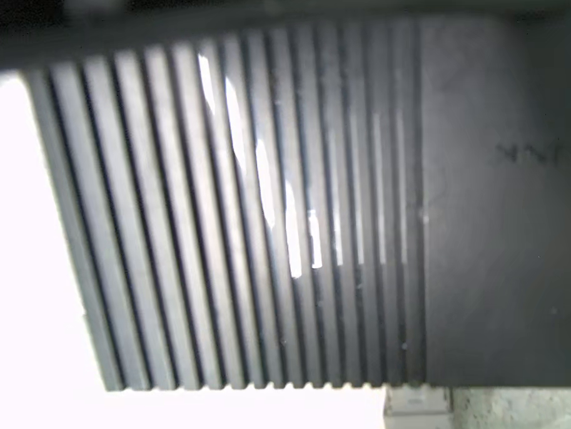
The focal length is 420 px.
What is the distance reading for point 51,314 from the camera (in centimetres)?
11.4

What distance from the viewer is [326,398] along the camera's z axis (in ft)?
0.324

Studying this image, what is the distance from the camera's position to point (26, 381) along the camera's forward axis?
0.122 meters

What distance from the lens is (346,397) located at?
3.82 inches

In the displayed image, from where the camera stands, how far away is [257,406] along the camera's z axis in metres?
0.105

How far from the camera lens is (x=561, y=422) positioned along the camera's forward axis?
0.081 m

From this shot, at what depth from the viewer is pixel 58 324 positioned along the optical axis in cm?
11.4

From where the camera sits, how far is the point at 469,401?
0.287 feet

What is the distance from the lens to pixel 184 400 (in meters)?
0.111
